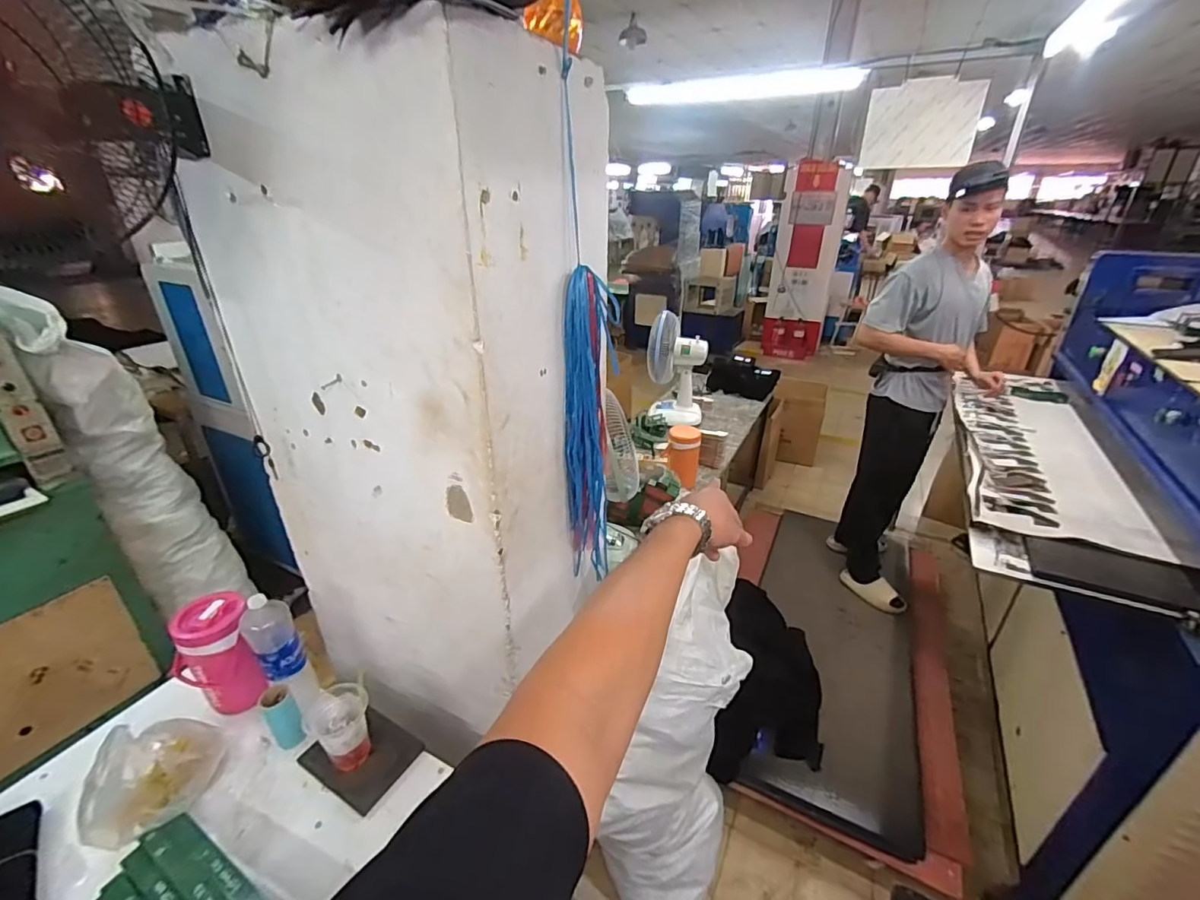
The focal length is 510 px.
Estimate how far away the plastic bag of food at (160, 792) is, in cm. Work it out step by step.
Edges: (77, 819), (224, 734)
Real size ≈ 31.6 cm
Size in pixels = √((224 - 77)² + (819 - 734)²) = 170 px
Depth = focal length · real size / size in pixels = 510 · 31.6 / 170 = 94.8 cm
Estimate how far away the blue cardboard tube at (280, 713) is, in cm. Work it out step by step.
Edges: (268, 688), (298, 747)
Real size ≈ 13.7 cm
Size in pixels = √((298 - 268)² + (747 - 688)²) = 66 px
Depth = focal length · real size / size in pixels = 510 · 13.7 / 66 = 105.9 cm
